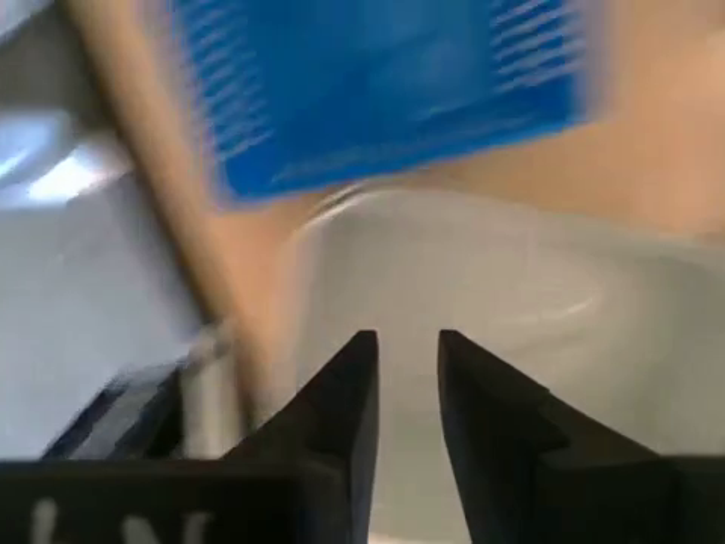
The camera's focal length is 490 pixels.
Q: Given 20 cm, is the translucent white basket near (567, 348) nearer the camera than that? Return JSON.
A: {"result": false}
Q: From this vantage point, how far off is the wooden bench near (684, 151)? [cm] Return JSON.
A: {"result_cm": 28.6}
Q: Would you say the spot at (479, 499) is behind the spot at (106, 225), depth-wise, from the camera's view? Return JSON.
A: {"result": false}
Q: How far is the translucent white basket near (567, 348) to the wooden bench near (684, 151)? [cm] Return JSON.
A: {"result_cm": 14.0}
